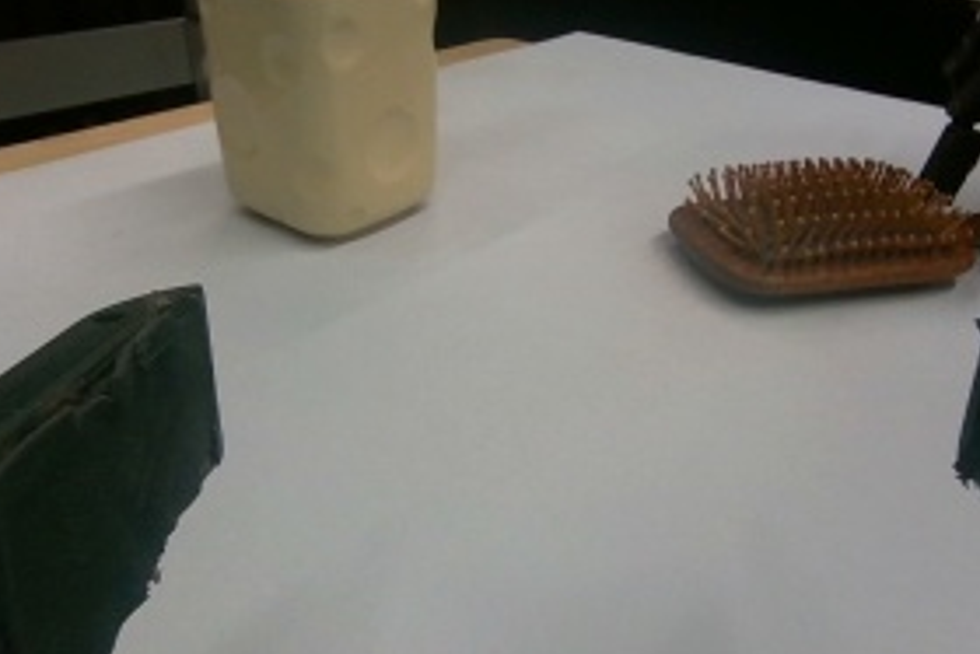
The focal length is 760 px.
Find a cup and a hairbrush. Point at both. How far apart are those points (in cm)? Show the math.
Cup: at (320, 92), depth: about 30.7 cm
Hairbrush: at (824, 222), depth: about 32.1 cm
Gap in the image plane: about 21.6 cm
Depth gap = 32.1 - 30.7 = 1.4 cm
Total distance = sqrt(gap in the image plane^2 + depth gap^2) = sqrt(21.6^2 + 1.4^2) = 21.6 cm
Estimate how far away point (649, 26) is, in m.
1.40
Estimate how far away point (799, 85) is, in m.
0.63
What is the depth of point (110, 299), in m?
0.30
